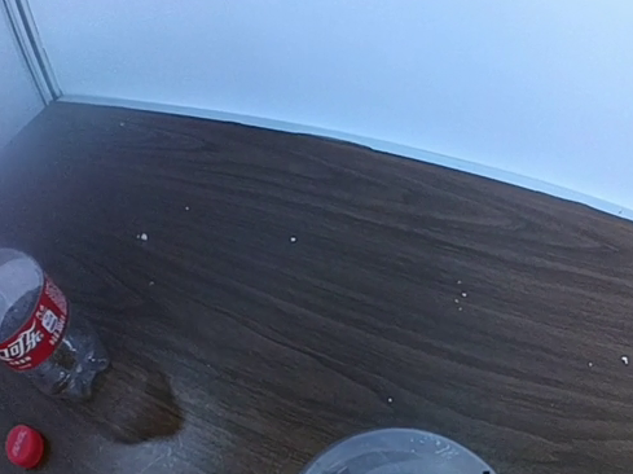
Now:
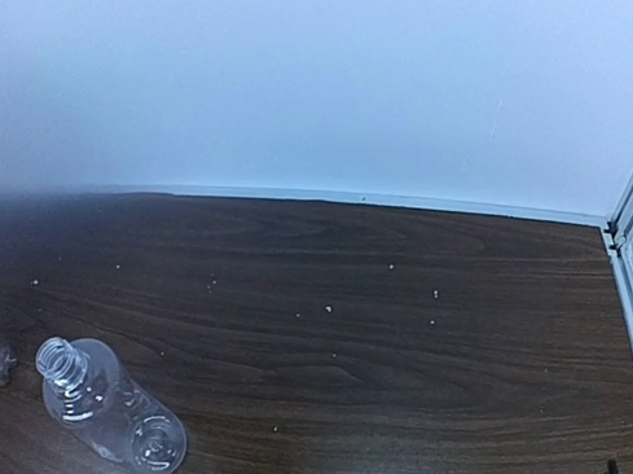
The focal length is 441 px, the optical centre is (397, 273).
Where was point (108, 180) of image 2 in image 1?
[263, 112]
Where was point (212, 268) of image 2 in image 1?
[457, 272]
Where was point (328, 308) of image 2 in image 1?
[624, 359]
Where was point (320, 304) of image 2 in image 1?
[614, 352]
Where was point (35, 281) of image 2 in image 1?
[143, 235]
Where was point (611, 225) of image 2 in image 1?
out of view
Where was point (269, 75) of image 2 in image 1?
[578, 27]
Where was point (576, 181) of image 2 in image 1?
out of view
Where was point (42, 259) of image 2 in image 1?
[156, 204]
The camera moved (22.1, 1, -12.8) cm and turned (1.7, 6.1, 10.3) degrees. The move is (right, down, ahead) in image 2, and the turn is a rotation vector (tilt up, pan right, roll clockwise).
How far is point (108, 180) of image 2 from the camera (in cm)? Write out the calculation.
Same point in image 1: (263, 112)
Lens distortion: too large to triangulate
Estimated depth ≈ 56.9 cm
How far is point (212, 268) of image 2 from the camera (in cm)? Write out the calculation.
Same point in image 1: (457, 272)
Lens distortion: too large to triangulate
Estimated depth ≈ 47.4 cm
